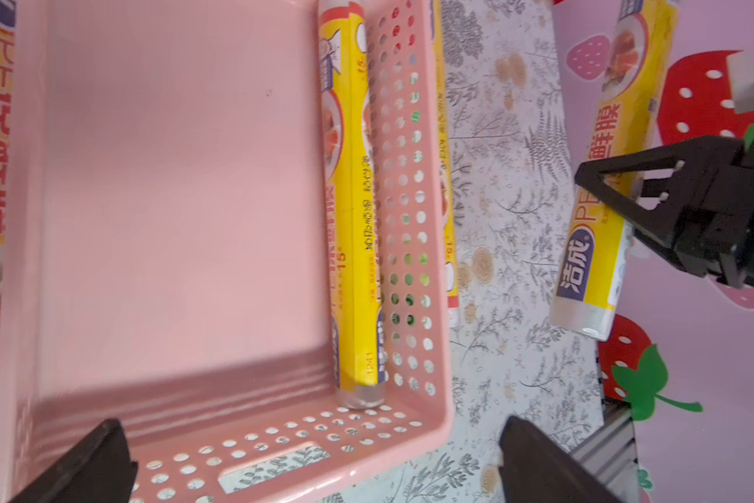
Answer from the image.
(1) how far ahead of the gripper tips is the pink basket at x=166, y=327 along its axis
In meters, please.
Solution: about 0.128 meters
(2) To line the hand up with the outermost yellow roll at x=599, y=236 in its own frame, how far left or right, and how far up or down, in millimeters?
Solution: right: 208 millimeters, down: 61 millimeters
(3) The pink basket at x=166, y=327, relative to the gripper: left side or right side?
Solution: left
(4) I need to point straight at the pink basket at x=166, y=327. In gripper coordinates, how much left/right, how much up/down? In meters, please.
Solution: left: 0.100 meters, down: 0.088 meters
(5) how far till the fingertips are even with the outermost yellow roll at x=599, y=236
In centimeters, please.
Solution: about 18.9 centimeters
